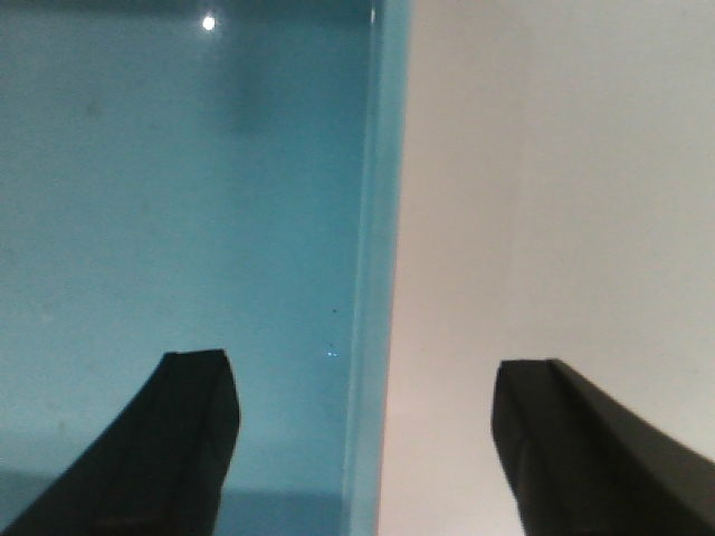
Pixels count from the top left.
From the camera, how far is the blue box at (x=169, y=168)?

212 millimetres

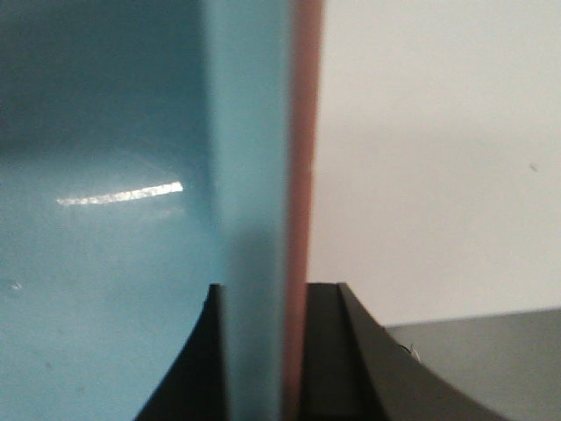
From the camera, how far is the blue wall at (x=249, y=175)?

156 millimetres

